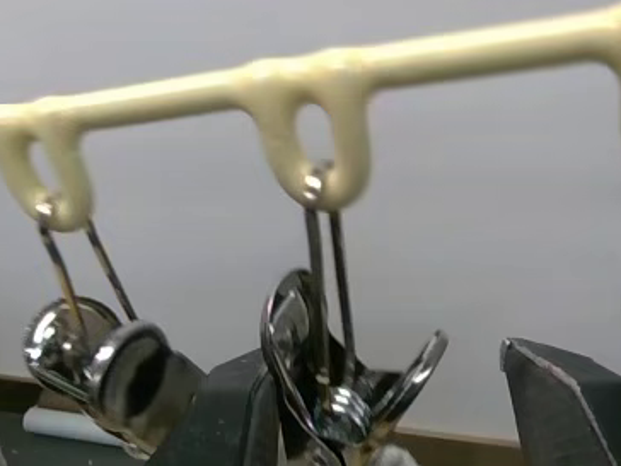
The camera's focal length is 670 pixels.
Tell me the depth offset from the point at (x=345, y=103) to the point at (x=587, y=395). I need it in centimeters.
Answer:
Approximately -2.4 cm.
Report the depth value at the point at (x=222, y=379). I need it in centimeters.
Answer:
Approximately 8.5 cm.
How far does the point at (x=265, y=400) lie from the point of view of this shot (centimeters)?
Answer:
Approximately 8.3 cm.
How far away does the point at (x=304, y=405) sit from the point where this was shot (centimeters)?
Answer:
Approximately 10.3 cm.
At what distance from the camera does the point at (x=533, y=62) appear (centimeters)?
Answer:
Approximately 9.0 cm.
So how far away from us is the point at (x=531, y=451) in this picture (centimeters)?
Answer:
Approximately 9.4 cm.
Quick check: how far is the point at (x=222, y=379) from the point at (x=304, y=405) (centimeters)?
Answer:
Approximately 2.2 cm.
